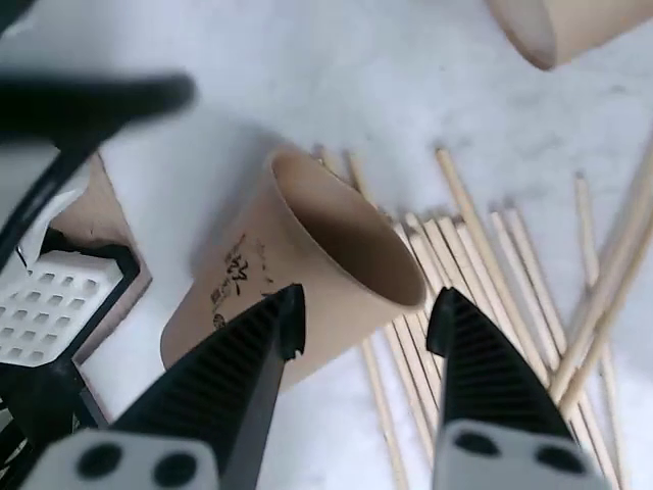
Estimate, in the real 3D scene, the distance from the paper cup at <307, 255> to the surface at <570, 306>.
From the paper cup at <307, 255> to the surface at <570, 306> it is 15 centimetres.

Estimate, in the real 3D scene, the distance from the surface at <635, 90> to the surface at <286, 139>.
From the surface at <635, 90> to the surface at <286, 139> it is 15 centimetres.

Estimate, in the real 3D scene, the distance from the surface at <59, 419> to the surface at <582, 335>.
From the surface at <59, 419> to the surface at <582, 335> it is 26 centimetres.

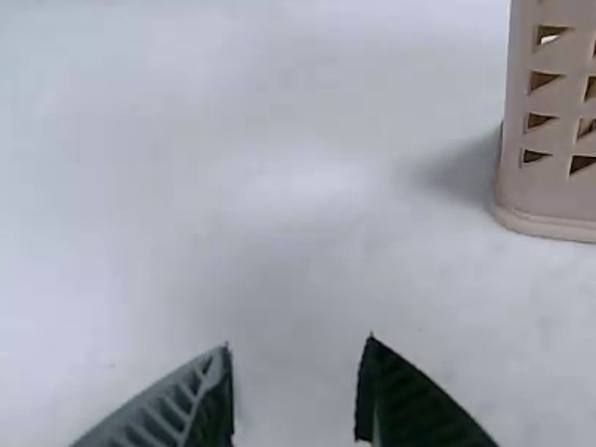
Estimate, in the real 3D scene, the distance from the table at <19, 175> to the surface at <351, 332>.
From the table at <19, 175> to the surface at <351, 332> it is 16 centimetres.

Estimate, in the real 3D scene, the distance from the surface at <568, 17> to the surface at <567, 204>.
From the surface at <568, 17> to the surface at <567, 204> it is 6 centimetres.

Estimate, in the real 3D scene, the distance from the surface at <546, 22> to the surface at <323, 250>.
From the surface at <546, 22> to the surface at <323, 250> it is 10 centimetres.

